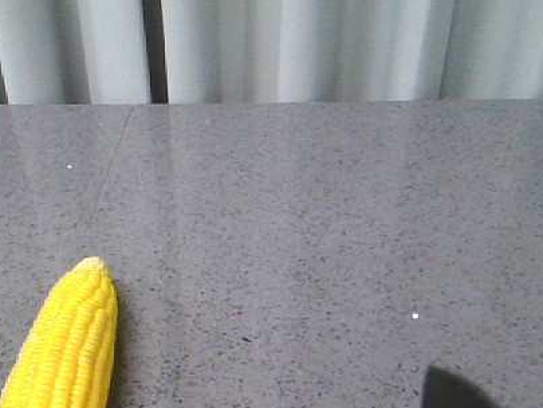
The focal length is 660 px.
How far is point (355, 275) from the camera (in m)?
0.44
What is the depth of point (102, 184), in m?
0.56
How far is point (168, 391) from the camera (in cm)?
36.5
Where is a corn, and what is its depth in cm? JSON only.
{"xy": [51, 405], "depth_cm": 30.2}
